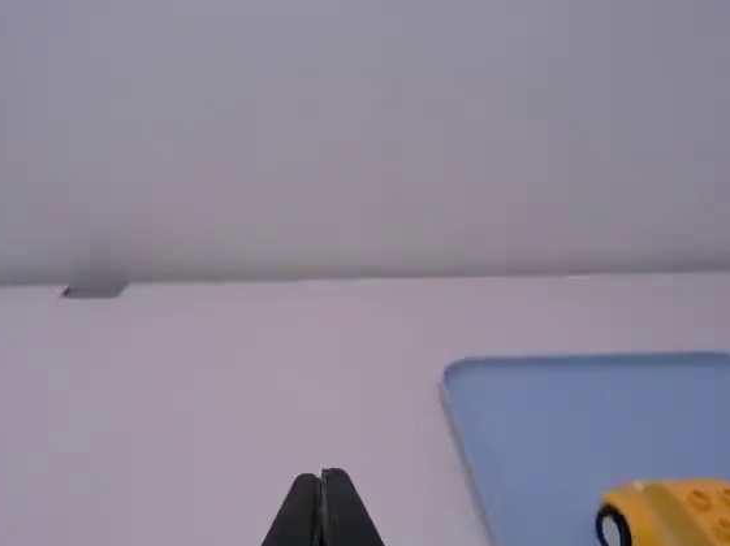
the paler yellow block L/R of the jaws - right
wrist frame vert delta from the tool axis to the paler yellow block - down by 13.5 cm
depth reading for the paler yellow block - 25.3 cm
